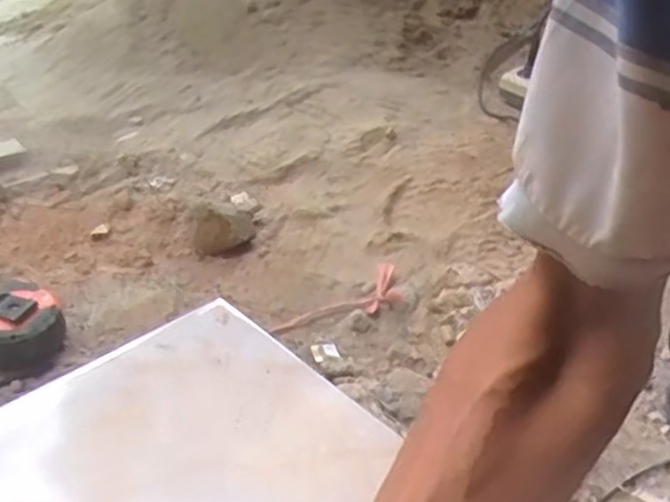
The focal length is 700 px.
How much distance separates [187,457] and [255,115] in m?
0.76

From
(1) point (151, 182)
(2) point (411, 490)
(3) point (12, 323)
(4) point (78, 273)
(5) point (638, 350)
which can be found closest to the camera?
(2) point (411, 490)

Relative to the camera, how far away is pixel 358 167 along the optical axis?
961 mm

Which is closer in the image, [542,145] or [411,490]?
[411,490]

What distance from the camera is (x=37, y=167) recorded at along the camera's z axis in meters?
0.99

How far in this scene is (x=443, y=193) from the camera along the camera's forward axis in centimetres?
89.5

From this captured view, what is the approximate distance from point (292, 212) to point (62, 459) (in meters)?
0.53

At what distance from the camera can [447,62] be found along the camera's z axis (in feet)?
4.08

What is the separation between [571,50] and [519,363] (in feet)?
0.44

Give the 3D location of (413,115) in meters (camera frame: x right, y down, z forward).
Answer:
(0.121, -0.208, 1.082)

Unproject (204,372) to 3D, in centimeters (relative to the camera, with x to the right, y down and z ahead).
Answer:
(-8.7, 8.1, 46.4)

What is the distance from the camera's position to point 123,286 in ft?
2.46

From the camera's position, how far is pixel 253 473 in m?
0.40

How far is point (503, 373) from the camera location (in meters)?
0.30

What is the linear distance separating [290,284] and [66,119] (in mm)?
577

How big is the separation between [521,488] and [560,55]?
0.18 m

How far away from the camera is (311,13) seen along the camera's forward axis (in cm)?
125.6

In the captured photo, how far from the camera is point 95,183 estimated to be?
3.199ft

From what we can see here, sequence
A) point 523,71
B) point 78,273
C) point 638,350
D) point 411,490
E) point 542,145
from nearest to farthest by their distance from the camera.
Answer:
point 411,490
point 542,145
point 638,350
point 78,273
point 523,71

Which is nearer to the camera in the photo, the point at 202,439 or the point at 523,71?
the point at 202,439

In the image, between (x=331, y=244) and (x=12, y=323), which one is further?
(x=331, y=244)

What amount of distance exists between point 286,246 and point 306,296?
0.11 m

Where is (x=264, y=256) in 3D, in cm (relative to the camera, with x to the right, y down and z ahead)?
(-8.1, 0.7, 80.3)
